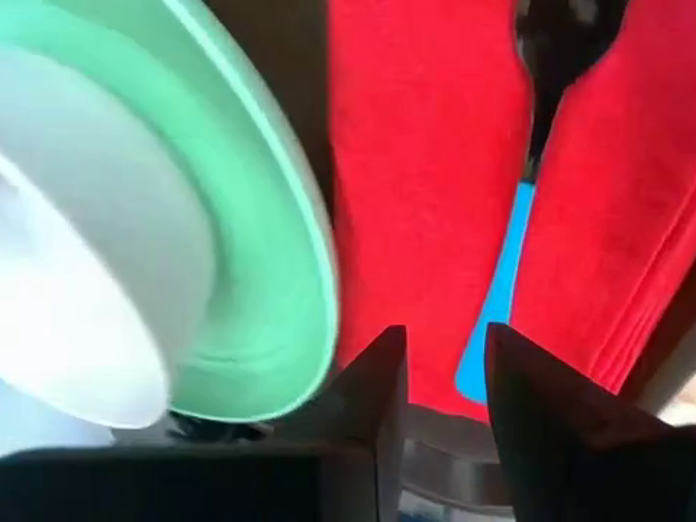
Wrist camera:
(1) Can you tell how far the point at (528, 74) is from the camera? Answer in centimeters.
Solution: about 12.1 centimeters
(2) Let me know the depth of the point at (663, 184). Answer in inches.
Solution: about 4.6 inches
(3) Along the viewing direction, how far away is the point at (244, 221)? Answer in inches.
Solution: about 8.0 inches
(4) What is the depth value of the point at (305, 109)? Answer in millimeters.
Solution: about 166 millimeters
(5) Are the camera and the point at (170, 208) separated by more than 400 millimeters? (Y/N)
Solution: N
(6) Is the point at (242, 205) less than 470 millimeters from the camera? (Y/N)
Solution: Y
